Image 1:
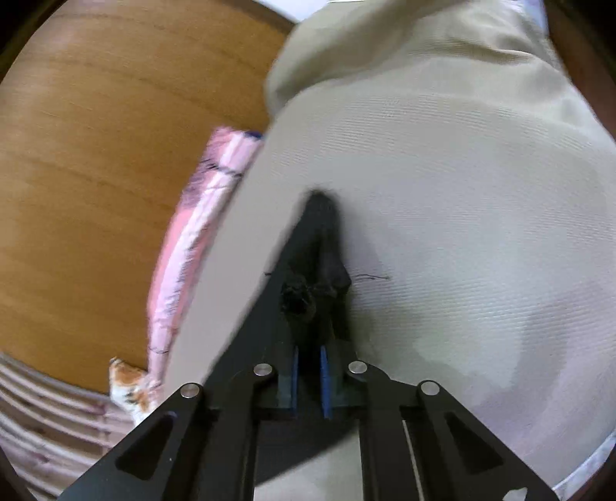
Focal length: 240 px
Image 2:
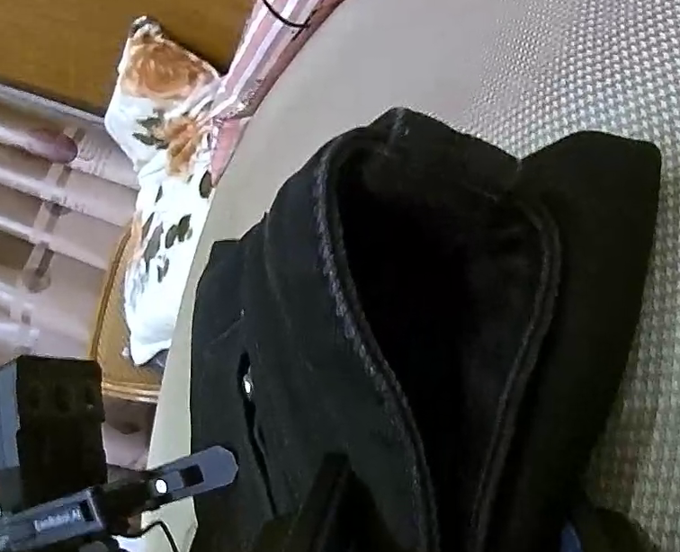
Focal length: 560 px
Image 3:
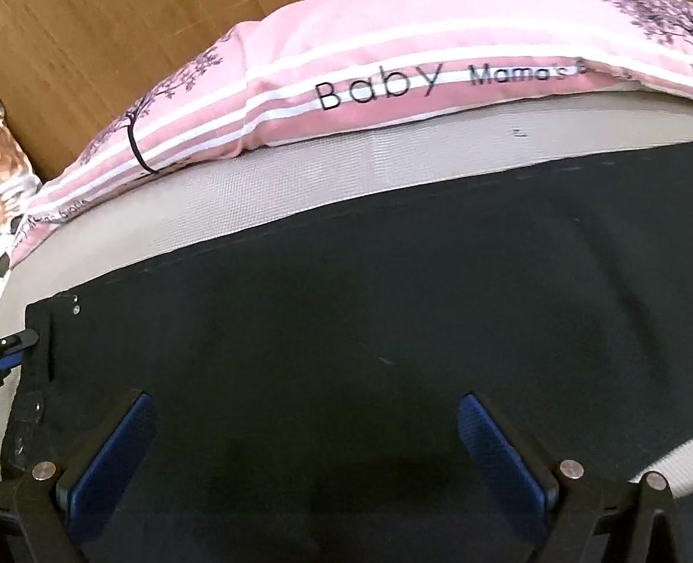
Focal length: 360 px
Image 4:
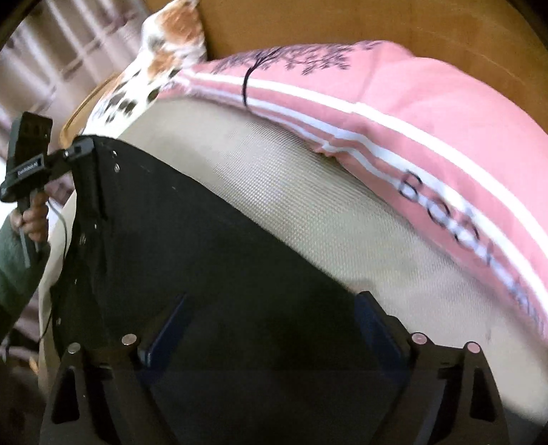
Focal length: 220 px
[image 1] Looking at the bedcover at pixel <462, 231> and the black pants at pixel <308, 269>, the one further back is the black pants.
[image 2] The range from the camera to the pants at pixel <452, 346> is 10.0 cm.
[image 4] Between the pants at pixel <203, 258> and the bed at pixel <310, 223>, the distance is 9.5 cm.
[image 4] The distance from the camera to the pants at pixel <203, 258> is 18.2 cm.
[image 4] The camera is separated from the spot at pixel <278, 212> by 18.7 cm.
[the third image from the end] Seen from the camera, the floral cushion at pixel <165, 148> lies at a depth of 102.0 cm.
